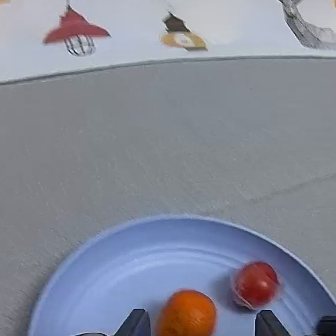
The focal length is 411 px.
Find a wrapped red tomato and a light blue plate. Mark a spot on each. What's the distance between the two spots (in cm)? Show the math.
Wrapped red tomato: pixel (257, 285), depth ≈ 25.8 cm
Light blue plate: pixel (129, 271), depth ≈ 25.7 cm
Difference in the image plane ≈ 8.2 cm
Depth difference = 25.8 - 25.7 = 0.1 cm
Distance = sqrt(difference in the image plane^2 + depth difference^2) = sqrt(8.2^2 + 0.1^2) = 8.2 cm
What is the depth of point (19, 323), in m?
0.221
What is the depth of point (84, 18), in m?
0.425
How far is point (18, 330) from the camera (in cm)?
21.8
